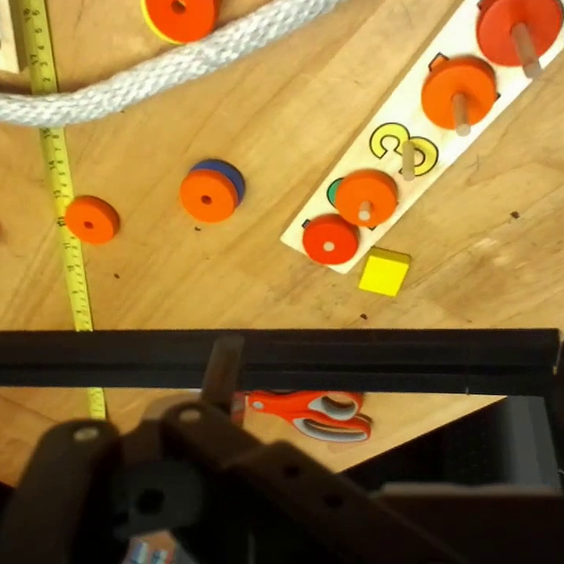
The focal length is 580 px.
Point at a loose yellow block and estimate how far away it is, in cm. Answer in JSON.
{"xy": [385, 271], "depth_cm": 40.2}
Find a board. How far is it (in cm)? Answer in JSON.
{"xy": [356, 158], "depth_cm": 34.1}
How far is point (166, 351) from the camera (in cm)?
50.4
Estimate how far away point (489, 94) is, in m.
0.29
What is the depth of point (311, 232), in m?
0.37
